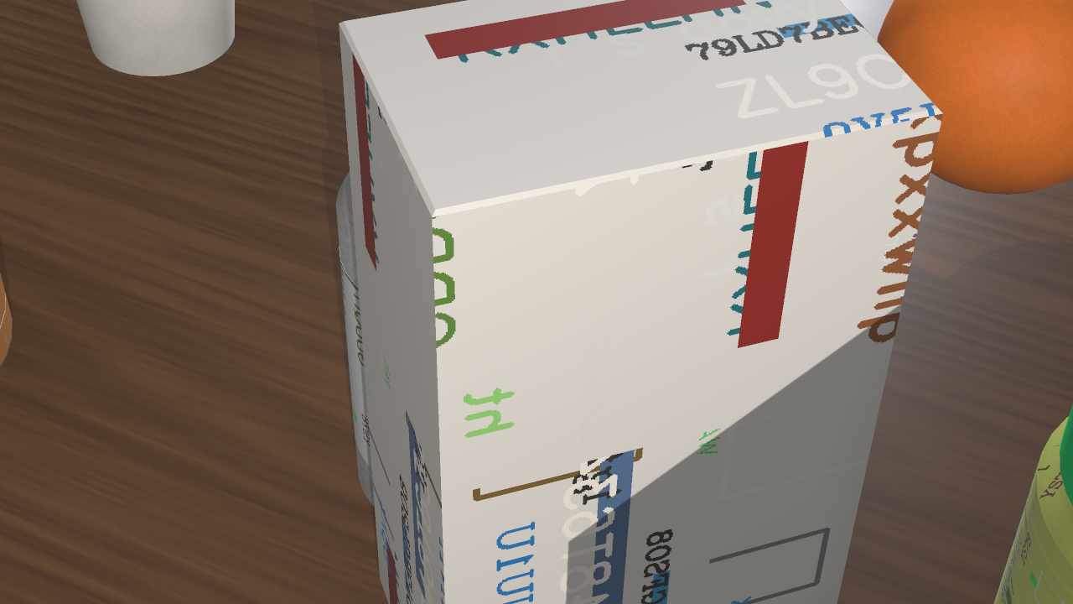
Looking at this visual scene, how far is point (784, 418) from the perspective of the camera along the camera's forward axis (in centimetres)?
32.9

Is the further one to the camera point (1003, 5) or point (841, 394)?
point (1003, 5)

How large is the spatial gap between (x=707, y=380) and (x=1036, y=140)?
225mm

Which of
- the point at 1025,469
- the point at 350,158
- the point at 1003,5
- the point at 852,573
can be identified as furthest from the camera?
the point at 1003,5

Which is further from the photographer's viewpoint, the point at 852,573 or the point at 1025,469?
the point at 1025,469

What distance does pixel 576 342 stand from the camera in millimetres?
295

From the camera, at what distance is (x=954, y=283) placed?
0.51 metres

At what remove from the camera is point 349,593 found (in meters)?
0.41

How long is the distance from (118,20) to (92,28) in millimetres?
17

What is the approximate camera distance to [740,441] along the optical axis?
0.33m

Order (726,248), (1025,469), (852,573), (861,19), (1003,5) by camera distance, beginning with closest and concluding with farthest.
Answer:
(726,248), (852,573), (1025,469), (1003,5), (861,19)

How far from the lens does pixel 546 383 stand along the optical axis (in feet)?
0.98

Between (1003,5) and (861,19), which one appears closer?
(1003,5)

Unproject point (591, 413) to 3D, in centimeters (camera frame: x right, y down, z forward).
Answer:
(1.0, 2.1, 30.9)

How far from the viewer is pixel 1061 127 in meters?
0.49

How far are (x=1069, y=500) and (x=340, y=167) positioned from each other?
299 mm

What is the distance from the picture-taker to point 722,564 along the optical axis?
35.4 cm

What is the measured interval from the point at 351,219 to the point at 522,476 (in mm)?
91

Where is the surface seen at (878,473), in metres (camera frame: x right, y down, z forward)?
(0.092, 0.046, 0.446)

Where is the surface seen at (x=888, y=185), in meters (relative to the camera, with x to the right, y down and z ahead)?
(0.063, -0.021, 0.296)

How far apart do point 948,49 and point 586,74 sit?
23.3cm

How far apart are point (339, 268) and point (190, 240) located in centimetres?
4.9

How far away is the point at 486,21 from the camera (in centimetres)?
30.8
